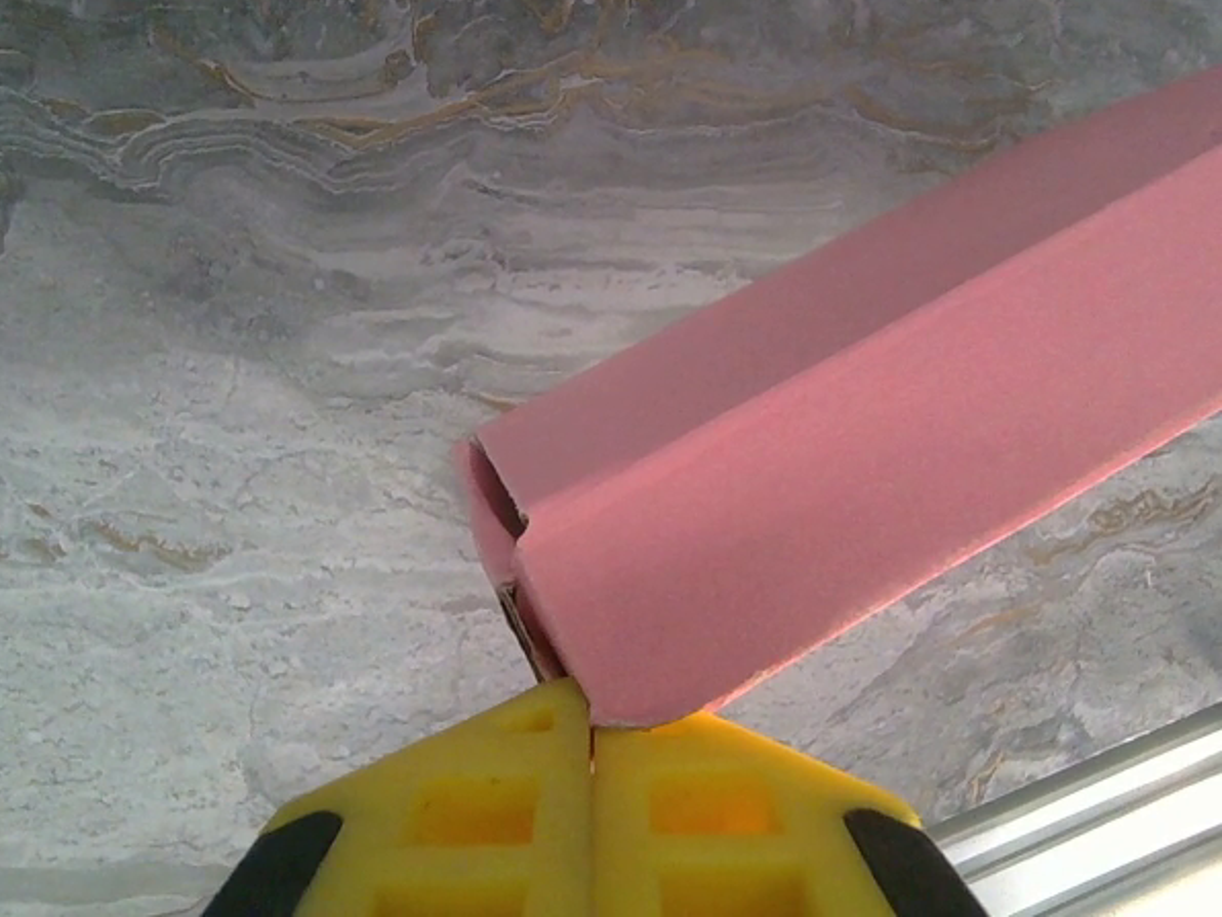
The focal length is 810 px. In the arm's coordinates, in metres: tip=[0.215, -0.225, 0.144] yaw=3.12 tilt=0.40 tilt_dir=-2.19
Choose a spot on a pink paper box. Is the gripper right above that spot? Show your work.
Pink paper box: pixel (718, 497)
Where the gripper would land: (476, 499)
Gap right in the image ≈ 0.014 m
Gap up in the image ≈ 0.027 m
Image right, in the arm's axes = (cos(yaw), sin(yaw)) = (cos(3.12), sin(3.12)) = (-1.000, 0.022)
Image up, in the arm's axes = (-sin(yaw), cos(yaw)) = (-0.022, -1.000)
Move = gap right * image right + gap up * image up = 0.014 * (-1.000, 0.022) + 0.027 * (-0.022, -1.000) = (-0.015, -0.027) m
Target = tip + move = (0.215, -0.225) + (-0.015, -0.027) = (0.200, -0.252) m
Distance to move = sqrt((-0.015)^2 + (-0.027)^2) = 0.031 m
Lined up (within 0.02 m)? 0.031 >= 0.02, so no
